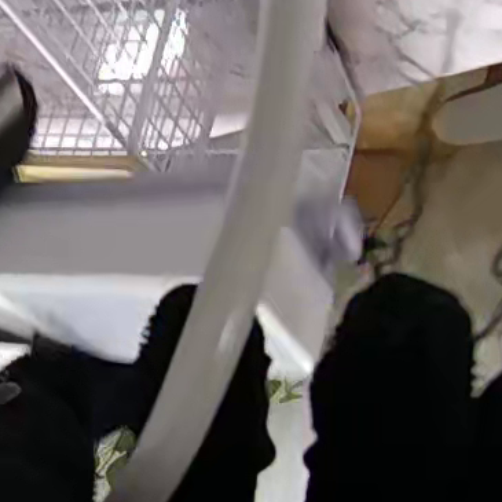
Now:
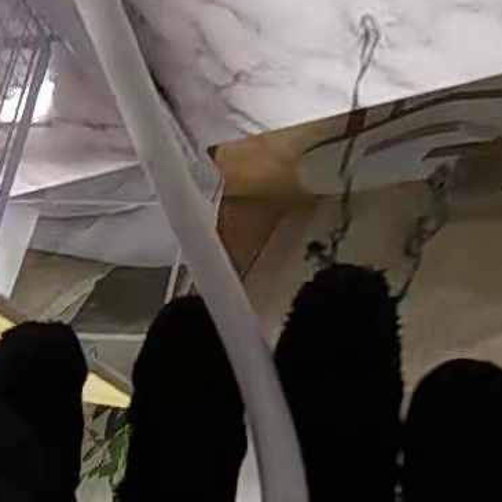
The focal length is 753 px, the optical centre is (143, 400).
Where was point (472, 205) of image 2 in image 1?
out of view
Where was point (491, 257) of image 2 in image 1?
out of view
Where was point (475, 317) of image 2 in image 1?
out of view
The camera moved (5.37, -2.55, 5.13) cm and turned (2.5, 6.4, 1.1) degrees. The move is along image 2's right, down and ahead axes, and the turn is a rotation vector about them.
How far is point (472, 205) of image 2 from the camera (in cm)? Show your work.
Match in image 1: out of view, so can't triangulate
Depth ≈ 68.4 cm
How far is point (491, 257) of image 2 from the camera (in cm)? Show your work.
Match in image 1: out of view, so can't triangulate
Depth ≈ 63.1 cm
